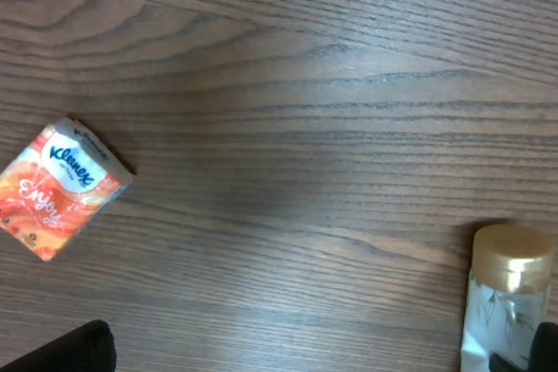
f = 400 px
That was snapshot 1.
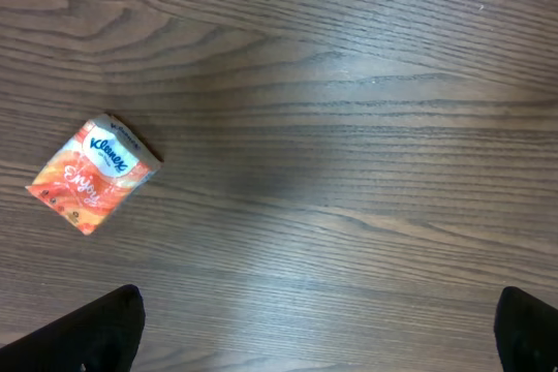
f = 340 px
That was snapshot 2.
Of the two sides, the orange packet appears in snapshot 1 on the left.
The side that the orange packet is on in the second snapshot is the left.
